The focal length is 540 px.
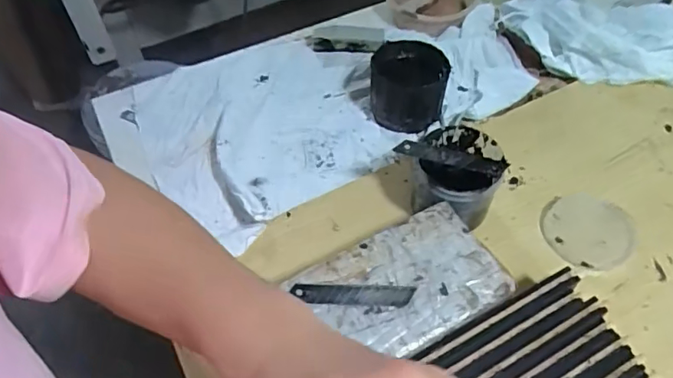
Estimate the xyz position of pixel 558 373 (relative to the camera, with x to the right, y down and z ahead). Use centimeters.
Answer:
(16.5, 13.7, 40.2)

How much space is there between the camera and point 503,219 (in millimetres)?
540

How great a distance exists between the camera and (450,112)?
0.655 meters

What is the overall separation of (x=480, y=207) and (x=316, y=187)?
0.601 feet

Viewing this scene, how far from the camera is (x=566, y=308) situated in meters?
0.427

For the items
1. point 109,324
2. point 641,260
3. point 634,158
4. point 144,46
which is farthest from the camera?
point 144,46

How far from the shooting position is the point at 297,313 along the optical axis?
25.0cm

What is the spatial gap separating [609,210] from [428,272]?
224 millimetres

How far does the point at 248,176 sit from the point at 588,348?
37.2 cm

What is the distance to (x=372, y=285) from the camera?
16.97 inches

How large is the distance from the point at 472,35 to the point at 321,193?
0.317 m

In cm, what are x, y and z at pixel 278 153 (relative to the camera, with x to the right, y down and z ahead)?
(-6.6, -4.1, 62.0)

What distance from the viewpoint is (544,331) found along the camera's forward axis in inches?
16.42

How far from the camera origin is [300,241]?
21.56 inches

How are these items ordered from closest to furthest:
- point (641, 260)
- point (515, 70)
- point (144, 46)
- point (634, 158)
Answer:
point (641, 260) → point (634, 158) → point (515, 70) → point (144, 46)

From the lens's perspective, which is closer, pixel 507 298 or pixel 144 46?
pixel 507 298

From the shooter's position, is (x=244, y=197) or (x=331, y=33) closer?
(x=244, y=197)

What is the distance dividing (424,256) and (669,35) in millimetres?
432

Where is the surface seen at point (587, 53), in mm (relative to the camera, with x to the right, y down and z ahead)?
(304, -164, 655)

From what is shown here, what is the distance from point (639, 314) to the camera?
18.83 inches

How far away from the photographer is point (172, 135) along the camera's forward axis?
638mm

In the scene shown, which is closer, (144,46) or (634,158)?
(634,158)

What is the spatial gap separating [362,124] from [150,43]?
100.9cm
